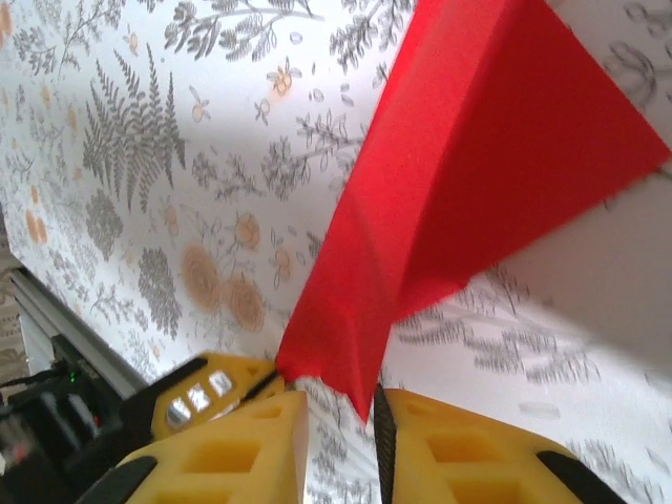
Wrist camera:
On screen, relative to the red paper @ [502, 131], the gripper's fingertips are lower.
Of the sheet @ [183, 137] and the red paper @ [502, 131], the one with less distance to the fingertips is the red paper.
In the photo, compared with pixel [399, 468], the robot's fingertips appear higher.
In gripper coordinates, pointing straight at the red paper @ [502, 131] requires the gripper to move up.
